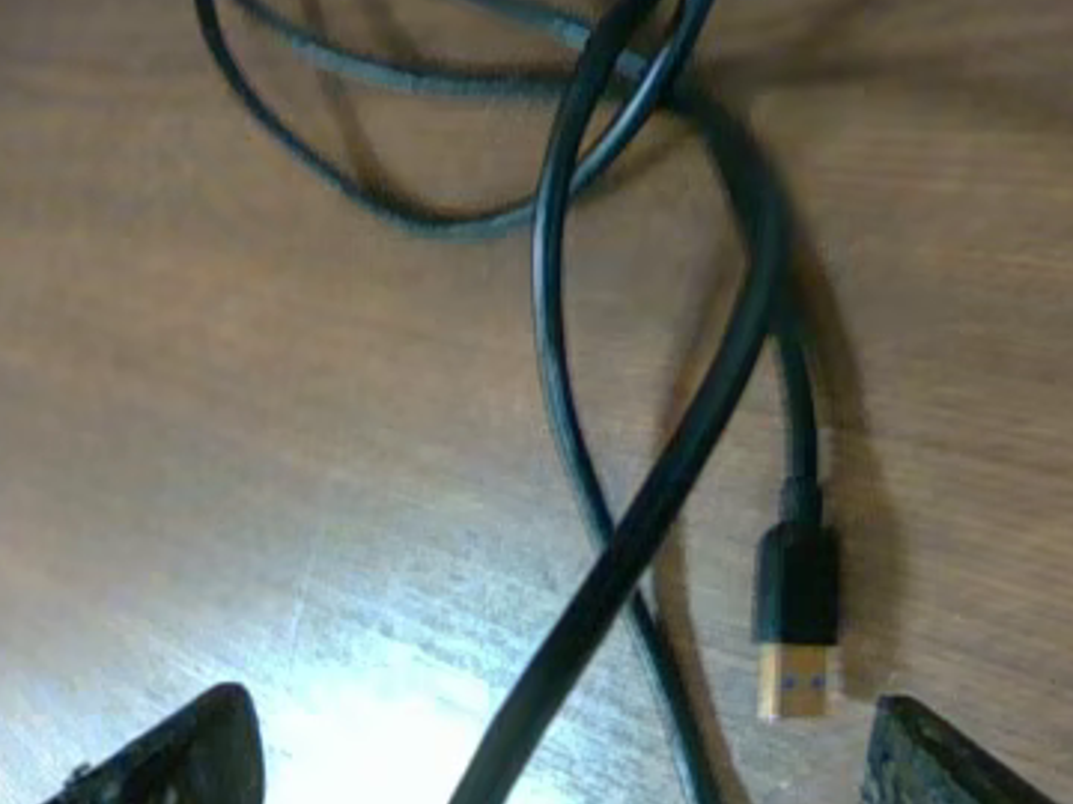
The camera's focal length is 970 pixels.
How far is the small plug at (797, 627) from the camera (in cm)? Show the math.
True size ~ 3.4 cm
Opposite edges: (797, 519), (797, 716)
Size in pixels = 716 - 519 = 197 px
Depth = focal length * true size / size in pixels = 970 * 3.4 / 197 = 16.7 cm
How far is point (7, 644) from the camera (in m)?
0.354
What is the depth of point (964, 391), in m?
0.162
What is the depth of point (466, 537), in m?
0.225
